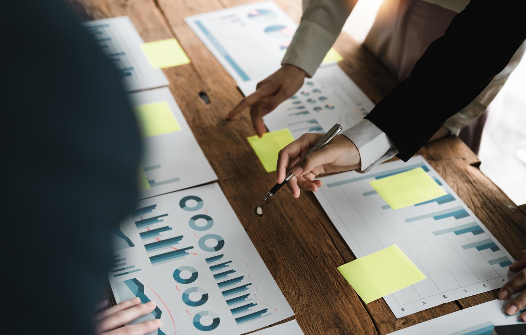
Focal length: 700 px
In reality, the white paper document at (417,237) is 18.9 cm wide.
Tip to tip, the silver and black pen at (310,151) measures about 14.8 cm.
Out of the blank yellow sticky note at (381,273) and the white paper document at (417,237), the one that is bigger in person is the white paper document.
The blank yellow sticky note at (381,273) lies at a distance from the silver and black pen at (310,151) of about 19.2 cm.
